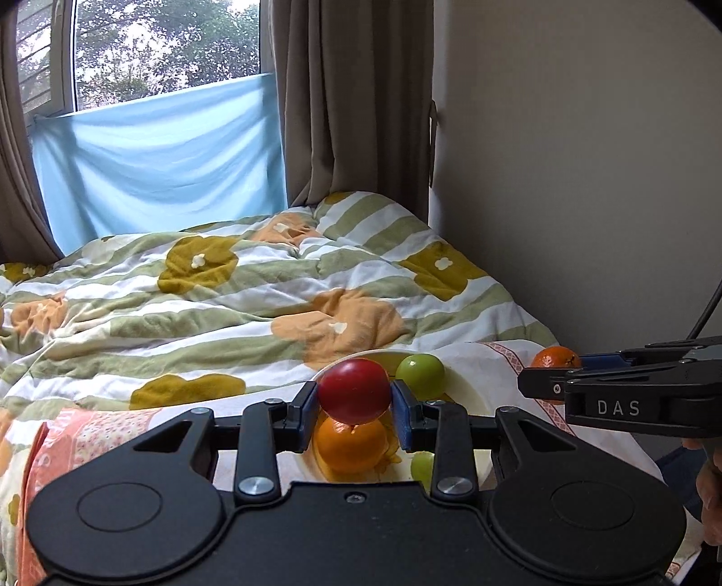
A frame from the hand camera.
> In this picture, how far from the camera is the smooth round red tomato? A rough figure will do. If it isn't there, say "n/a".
About 14 centimeters from the camera.
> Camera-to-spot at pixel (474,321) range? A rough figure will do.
Maybe 71 centimeters.
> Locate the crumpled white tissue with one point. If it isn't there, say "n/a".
n/a
